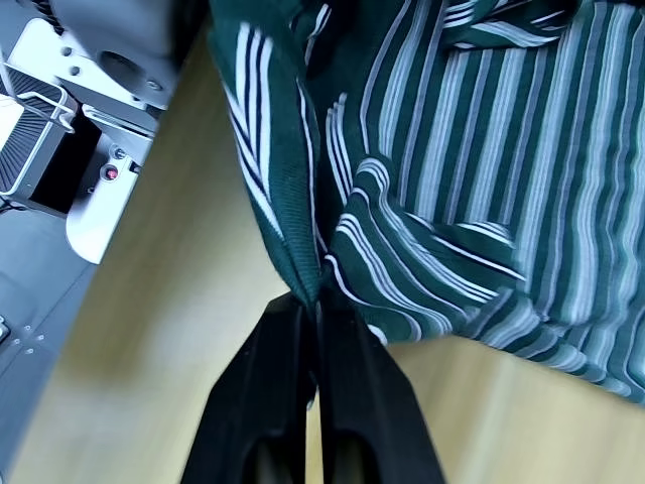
Operator: What depth would a depth sensor at the camera report for pixel column 539, row 37? Report lengths in inches.
Robot: 7.2
Operator: depth of pixel column 408, row 106
Report lengths in inches.
Robot: 6.9
Operator: Using depth, how far is pixel column 551, row 358 from pixel column 467, row 311? Report lengths in inches.
Robot: 2.6
Operator: What is the direct line distance between pixel column 438, row 314 and pixel column 492, row 358? Report lengths in inches.
Robot: 2.1
Operator: does pixel column 492, row 358 sit further than 10 inches away from the lens
Write 1 for yes and 0 for no.
Robot: 0
Operator: Estimate how far from the lens pixel column 576, row 261 is. Report lengths in inches.
Robot: 6.9
